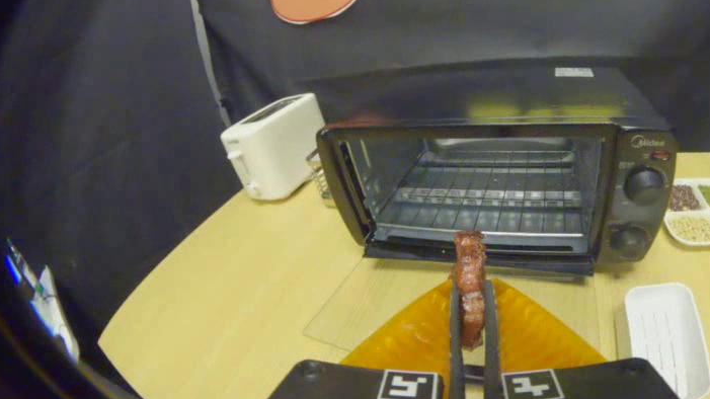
Query: Checking: how far is the toaster oven near 498,190 from my camera right now? Measure in mm. Roughly is fine. Just the number.
Result: 385
Query: Depth of the surface at 472,68 from the viewer? Measure in mm. Roughly is fine. Just the number.
Result: 550
Query: Can you tell how far the surface at 395,282 is from the camera? Measure in mm. Roughly is fine. Just the number.
Result: 381
Query: Seen from the camera, which is farther off, the surface at 206,159 or the surface at 700,47?
Result: surface at 206,159
Query: Compute the depth difference, the surface at 257,289 minus the surface at 328,147. Measure in mm. Roughly is fine. Just the number.
Result: 108
